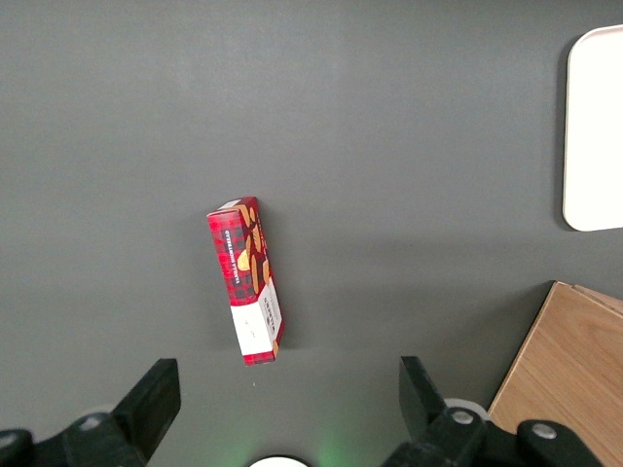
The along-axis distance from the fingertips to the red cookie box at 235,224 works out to three hundred five millimetres.
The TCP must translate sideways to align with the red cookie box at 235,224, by eighty-three millimetres left.
